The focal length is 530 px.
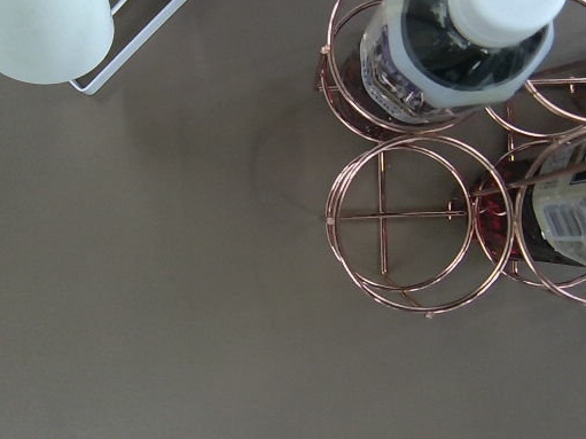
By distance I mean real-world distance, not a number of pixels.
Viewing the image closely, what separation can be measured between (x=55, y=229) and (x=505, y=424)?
341mm

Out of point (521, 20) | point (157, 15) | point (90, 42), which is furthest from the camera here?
point (157, 15)

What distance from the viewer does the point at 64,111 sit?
36.8cm

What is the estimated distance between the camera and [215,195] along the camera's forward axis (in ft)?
1.218

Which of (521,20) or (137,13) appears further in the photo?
(137,13)

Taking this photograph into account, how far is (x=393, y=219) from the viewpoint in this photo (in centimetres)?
37.2

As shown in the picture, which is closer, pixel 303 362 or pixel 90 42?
pixel 90 42

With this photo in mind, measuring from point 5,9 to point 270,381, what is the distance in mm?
277

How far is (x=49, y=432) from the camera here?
0.376 metres

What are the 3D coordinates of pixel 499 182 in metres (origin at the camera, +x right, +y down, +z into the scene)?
(0.096, -0.017, 0.252)

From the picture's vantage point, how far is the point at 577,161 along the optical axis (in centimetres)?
22.8

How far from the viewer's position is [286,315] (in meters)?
0.374

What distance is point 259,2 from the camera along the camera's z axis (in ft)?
1.201

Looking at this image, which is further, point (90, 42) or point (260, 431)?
point (260, 431)

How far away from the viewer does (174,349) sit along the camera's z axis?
0.375 metres

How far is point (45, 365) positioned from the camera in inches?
14.74

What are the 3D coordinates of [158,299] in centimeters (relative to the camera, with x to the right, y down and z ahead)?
(-9.4, 5.6, 37.3)

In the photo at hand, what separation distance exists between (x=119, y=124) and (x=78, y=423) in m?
0.214

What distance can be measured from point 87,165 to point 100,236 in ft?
0.167

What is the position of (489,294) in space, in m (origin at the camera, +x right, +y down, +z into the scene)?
(0.134, 0.051, 0.375)

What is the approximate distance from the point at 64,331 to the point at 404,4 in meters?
0.318

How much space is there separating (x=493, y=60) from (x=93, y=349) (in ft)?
1.054

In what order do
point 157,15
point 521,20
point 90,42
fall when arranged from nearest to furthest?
point 521,20
point 90,42
point 157,15
